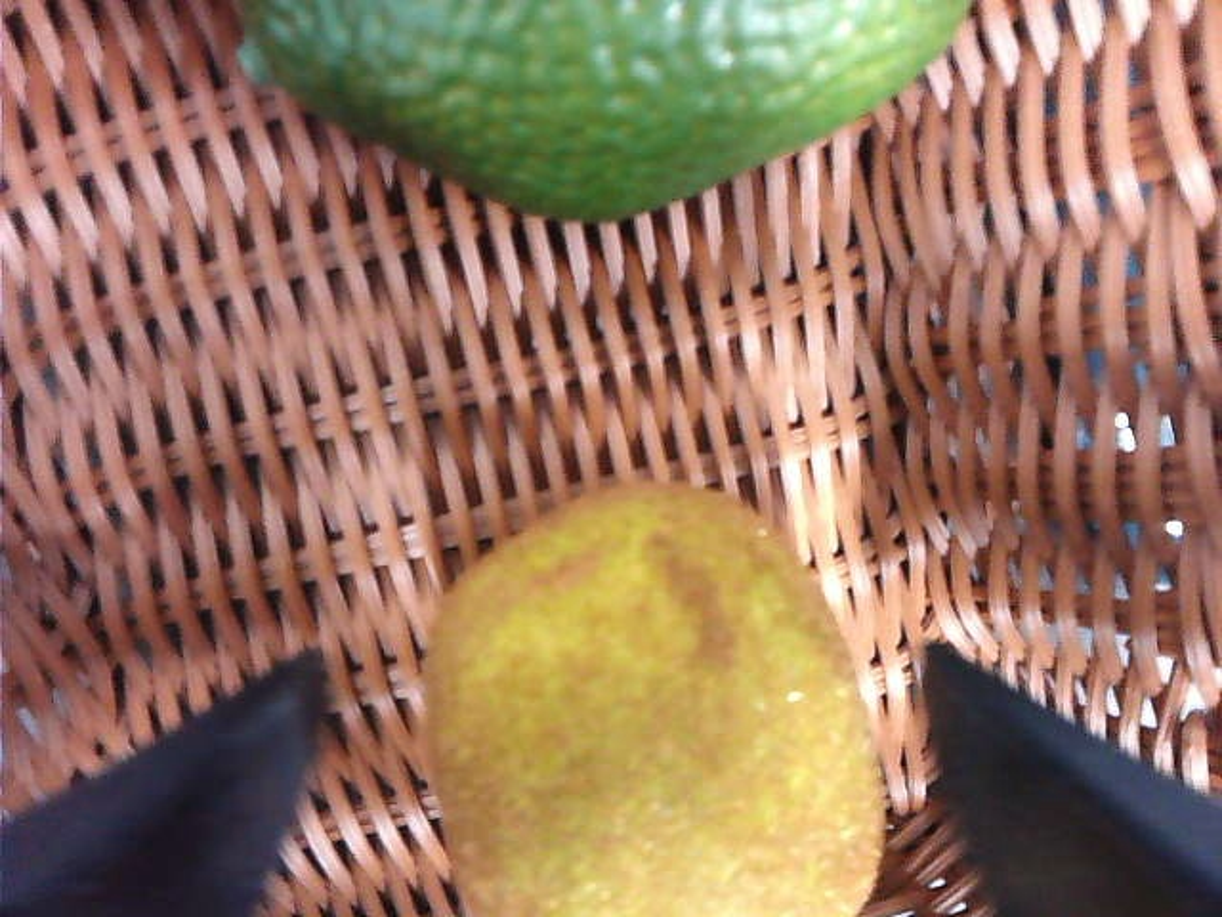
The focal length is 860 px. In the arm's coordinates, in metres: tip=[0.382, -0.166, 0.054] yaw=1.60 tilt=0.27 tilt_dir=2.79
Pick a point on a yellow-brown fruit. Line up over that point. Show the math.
Yellow-brown fruit: at (650, 711)
Going straight down, the gripper lands at: (632, 668)
Error right in the image ≈ -0.001 m
Error up in the image ≈ 0.006 m (as if seen from straight overhead; perspective puts the point's pixel below the landing spot)
Image right, in the arm's axes = (cos(yaw), sin(yaw)) = (cos(1.60), sin(1.60)) = (-0.029, 1.000)
Image up, in the arm's axes = (-sin(yaw), cos(yaw)) = (-1.000, -0.029)
Move = error right × image right + error up × image up = -0.001 × (-0.029, 1.000) + 0.006 × (-1.000, -0.029) = (-0.006, -0.001) m
Goal = tip + move = (0.382, -0.166) + (-0.006, -0.001) = (0.376, -0.167) m
Length of the move = √((-0.006)² + (-0.001)²) = 0.006 m
Lined up to begin with (within 0.02 m)? 0.006 < 0.02, so yes
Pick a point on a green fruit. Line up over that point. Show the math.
Green fruit: at (602, 86)
Going straight down, the gripper lands at: (632, 668)
Error right in the image ≈ -0.006 m
Error up in the image ≈ 0.070 m
Image right, in the arm's axes = (cos(yaw), sin(yaw)) = (cos(1.60), sin(1.60)) = (-0.029, 1.000)
Image up, in the arm's axes = (-sin(yaw), cos(yaw)) = (-1.000, -0.029)
Move = error right × image right + error up × image up = -0.006 × (-0.029, 1.000) + 0.070 × (-1.000, -0.029) = (-0.070, -0.008) m
Goal = tip + move = (0.382, -0.166) + (-0.070, -0.008) = (0.312, -0.174) m
Length of the move = √((-0.070)² + (-0.008)²) = 0.070 m
Lined up to begin with (within 0.02 m)? 0.070 ≥ 0.02, so no
